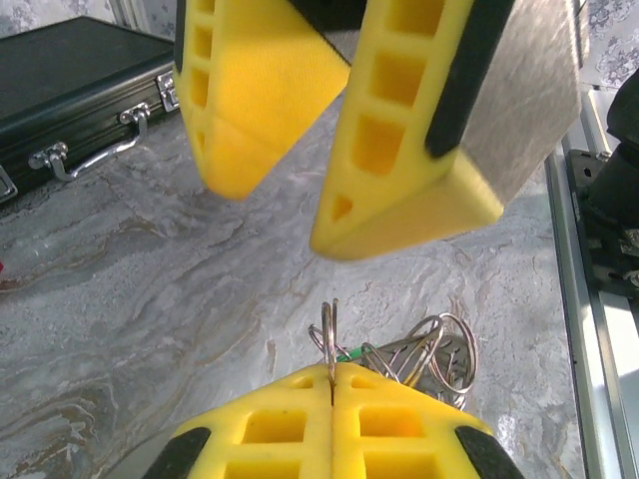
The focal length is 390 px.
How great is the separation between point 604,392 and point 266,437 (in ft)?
0.898

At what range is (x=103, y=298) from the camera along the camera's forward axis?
0.288 m

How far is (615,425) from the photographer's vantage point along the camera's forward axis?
0.788 feet

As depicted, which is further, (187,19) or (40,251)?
(40,251)

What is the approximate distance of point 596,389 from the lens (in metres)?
0.255

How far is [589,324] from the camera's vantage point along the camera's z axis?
289 mm

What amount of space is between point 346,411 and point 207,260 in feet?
0.878

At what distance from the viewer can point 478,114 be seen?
0.058m

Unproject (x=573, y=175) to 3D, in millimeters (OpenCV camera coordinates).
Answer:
(261, -68, 406)

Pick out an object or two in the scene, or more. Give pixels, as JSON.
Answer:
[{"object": "keyring", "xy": [329, 344]}]

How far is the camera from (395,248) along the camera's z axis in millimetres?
87

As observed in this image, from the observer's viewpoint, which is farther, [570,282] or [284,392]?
[570,282]

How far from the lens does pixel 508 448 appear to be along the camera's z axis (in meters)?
0.227

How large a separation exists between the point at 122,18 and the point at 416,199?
2.806ft

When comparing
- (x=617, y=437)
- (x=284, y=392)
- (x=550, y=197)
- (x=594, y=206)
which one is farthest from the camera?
(x=550, y=197)

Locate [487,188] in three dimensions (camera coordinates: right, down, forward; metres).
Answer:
(0.030, -0.009, 0.071)

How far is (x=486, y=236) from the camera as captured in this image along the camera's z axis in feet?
1.143

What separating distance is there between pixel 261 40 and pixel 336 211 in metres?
0.057
